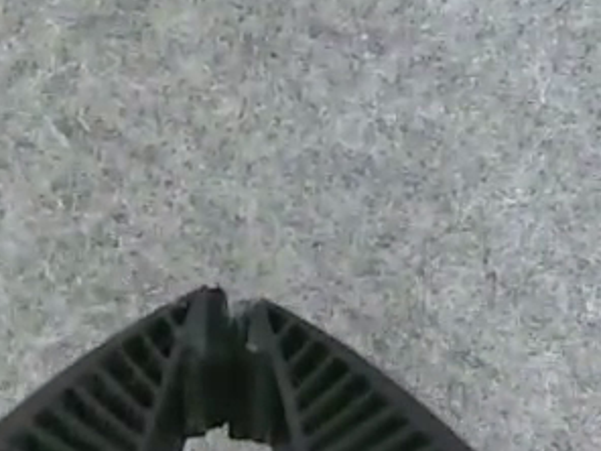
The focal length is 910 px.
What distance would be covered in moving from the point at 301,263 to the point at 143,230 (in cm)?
4.1

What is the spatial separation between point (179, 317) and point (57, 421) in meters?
0.029

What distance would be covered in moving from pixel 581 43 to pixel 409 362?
0.090m

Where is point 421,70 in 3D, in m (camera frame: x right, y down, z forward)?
(0.030, -0.039, 0.228)

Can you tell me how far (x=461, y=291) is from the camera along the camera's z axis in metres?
0.226

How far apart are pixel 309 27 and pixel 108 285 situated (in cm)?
8.3

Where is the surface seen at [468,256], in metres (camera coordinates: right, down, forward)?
(0.041, 0.008, 0.226)

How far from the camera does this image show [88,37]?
0.236m

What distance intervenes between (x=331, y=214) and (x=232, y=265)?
0.092 ft

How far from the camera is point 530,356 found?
22.4 cm

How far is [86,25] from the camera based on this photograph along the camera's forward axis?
23.6 cm

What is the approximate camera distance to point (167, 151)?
0.233 m

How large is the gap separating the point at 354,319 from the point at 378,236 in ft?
0.071

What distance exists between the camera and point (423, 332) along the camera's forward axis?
22.7 cm

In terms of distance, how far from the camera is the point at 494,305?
0.738 ft

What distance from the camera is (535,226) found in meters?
0.224

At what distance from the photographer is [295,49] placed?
0.231 meters

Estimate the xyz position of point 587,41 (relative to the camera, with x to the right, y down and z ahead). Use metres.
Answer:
(0.071, -0.045, 0.224)
